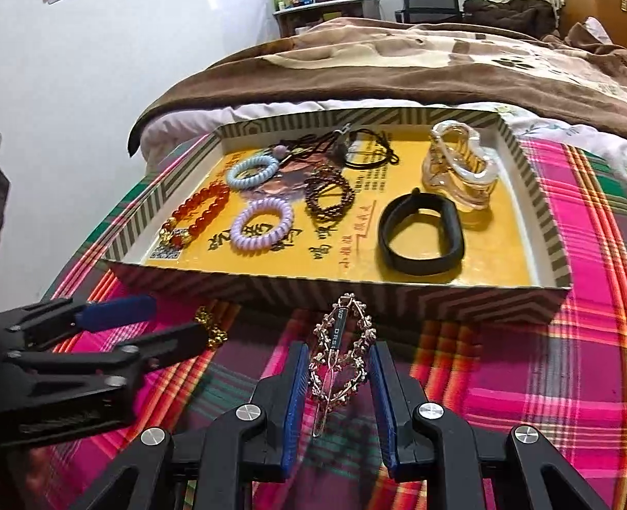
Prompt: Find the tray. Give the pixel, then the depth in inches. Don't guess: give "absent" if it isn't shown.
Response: (x=552, y=256), 5.7 inches

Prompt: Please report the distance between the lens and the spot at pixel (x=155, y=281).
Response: Approximately 8.4 inches.

